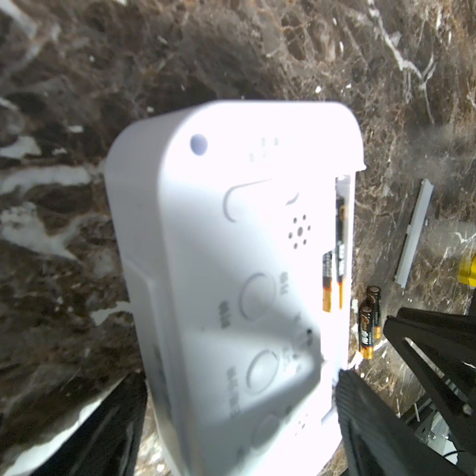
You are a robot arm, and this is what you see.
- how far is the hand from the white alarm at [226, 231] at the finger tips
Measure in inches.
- 2.4 inches
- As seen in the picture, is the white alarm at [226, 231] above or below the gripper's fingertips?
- above
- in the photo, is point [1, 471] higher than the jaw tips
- no
